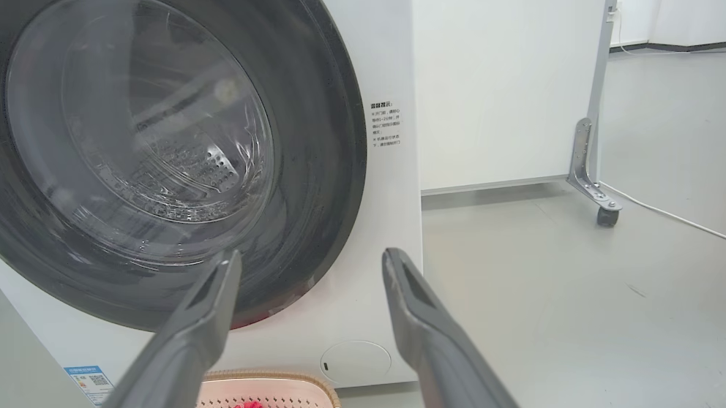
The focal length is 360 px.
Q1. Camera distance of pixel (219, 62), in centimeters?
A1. 37.8 cm

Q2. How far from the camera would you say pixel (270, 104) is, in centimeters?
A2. 37.6 cm

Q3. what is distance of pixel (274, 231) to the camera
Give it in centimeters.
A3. 42.1 cm

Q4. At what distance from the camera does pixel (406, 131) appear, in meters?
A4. 0.407 m

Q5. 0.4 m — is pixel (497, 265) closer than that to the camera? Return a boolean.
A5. false

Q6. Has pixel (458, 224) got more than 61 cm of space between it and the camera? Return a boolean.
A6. true

